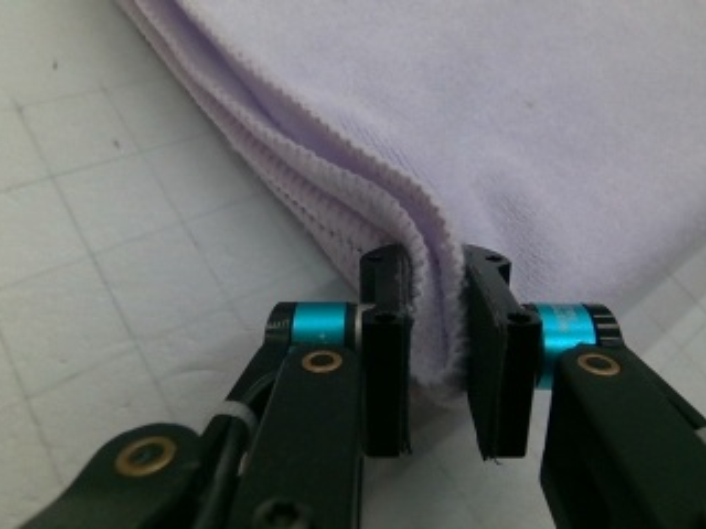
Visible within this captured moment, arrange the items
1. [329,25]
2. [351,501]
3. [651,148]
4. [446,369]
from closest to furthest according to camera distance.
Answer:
[351,501], [446,369], [329,25], [651,148]

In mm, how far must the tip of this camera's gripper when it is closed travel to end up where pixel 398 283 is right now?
32

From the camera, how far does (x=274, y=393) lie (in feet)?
0.209

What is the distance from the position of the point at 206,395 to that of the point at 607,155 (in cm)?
14.5

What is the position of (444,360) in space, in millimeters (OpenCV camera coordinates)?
(17, 18, 90)

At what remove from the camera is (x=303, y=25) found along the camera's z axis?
5.50 inches

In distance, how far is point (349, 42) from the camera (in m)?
0.142

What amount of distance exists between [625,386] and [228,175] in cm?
10.1

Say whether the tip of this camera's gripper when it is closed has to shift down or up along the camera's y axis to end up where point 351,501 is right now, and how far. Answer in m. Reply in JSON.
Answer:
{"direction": "down", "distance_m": 0.017}

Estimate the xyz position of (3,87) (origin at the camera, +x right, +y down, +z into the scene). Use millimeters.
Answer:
(-87, -44, 125)

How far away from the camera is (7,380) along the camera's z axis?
0.091 metres

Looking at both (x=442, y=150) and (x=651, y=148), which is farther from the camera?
(x=651, y=148)

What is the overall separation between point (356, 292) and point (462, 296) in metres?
0.023

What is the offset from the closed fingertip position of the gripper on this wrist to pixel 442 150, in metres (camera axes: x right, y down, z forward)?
(0.007, -0.038, 0.015)

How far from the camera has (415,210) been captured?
0.308 feet

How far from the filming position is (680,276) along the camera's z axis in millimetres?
144

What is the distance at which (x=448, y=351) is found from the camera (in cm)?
8.8

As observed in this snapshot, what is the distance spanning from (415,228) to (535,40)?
0.124m

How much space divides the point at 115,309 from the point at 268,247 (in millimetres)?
35

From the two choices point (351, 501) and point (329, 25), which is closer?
point (351, 501)

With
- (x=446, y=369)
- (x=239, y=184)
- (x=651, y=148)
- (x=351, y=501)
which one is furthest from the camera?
(x=651, y=148)

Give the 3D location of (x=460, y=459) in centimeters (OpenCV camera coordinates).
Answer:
(2.3, 4.2, 10.1)

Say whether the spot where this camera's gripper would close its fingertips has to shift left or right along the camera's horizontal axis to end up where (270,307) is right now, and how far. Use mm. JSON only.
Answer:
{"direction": "left", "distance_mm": 36}

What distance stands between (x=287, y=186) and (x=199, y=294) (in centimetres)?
3.1

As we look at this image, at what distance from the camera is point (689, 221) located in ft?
0.503

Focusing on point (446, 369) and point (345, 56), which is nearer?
point (446, 369)

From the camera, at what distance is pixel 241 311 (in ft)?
0.352
